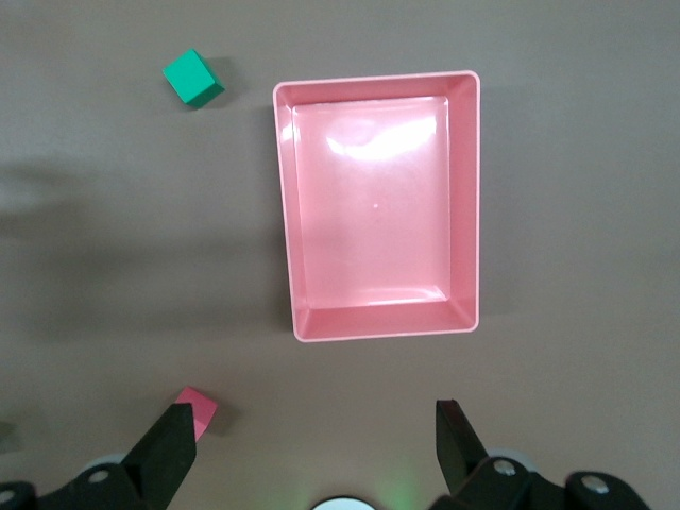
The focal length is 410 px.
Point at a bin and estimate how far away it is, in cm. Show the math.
Position in the image: (292, 287)
Edges: (284, 213), (478, 201)
Apparent span = √((478 - 284)² + (213 - 201)²) = 194 px
True span ≈ 24.6 cm
Depth = focal length · true span / apparent span = 410 · 24.6 / 194 = 52.0 cm
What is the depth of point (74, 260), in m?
0.61
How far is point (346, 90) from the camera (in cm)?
51.7
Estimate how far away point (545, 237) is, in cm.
61.0
